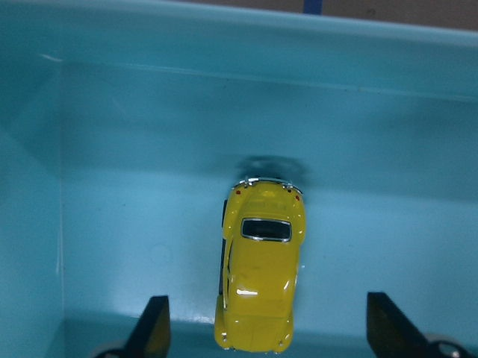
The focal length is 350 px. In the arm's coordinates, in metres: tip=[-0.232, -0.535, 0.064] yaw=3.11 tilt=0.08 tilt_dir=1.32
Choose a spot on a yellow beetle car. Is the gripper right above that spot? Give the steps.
Yellow beetle car: at (261, 272)
Going straight down, the gripper lands at: (264, 283)
Error right in the picture ≈ -0.001 m
Error up in the picture ≈ 0.006 m
Picture right, in the arm's axes = (cos(yaw), sin(yaw)) = (cos(3.11), sin(3.11)) = (-1.000, 0.032)
Picture up, in the arm's axes = (-sin(yaw), cos(yaw)) = (-0.032, -1.000)
Move = error right × picture right + error up × picture up = -0.001 × (-1.000, 0.032) + 0.006 × (-0.032, -1.000) = (0.001, -0.006) m
Target = tip + move = (-0.232, -0.535) + (0.001, -0.006) = (-0.231, -0.541) m
Length of the move = √(0.001² + (-0.006)²) = 0.006 m
Lined up (within 0.02 m)? 0.006 < 0.02, so yes
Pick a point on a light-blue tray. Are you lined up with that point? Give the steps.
Light-blue tray: at (135, 224)
Going straight down, the gripper lands at: (264, 283)
Error right in the picture ≈ -0.078 m
Error up in the picture ≈ 0.023 m
Picture right, in the arm's axes = (cos(yaw), sin(yaw)) = (cos(3.11), sin(3.11)) = (-1.000, 0.032)
Picture up, in the arm's axes = (-sin(yaw), cos(yaw)) = (-0.032, -1.000)
Move = error right × picture right + error up × picture up = -0.078 × (-1.000, 0.032) + 0.023 × (-0.032, -1.000) = (0.077, -0.025) m
Target = tip + move = (-0.232, -0.535) + (0.077, -0.025) = (-0.155, -0.560) m
Length of the move = √(0.077² + (-0.025)²) = 0.081 m
Lined up (within 0.02 m)? 0.081 ≥ 0.02, so no
